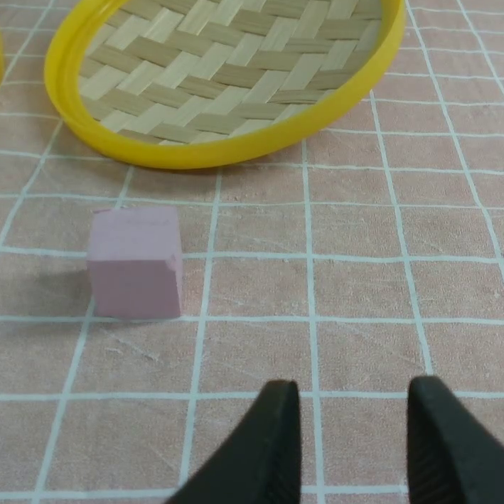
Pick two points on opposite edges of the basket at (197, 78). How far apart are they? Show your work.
Real span ≈ 20.3 cm
Edges: (45, 80), (377, 80)
Span in the image = 377 - 45 = 332 px
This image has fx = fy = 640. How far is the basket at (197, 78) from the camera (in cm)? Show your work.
Depth = focal length * real span / span in the image = 640 * 20.3 / 332 = 39.1 cm
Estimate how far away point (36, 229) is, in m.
0.32
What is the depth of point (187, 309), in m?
0.29
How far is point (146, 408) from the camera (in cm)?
25.1
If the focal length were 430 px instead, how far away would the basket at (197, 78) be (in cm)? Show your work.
Depth = focal length * real span / span in the image = 430 * 20.3 / 332 = 26.3 cm
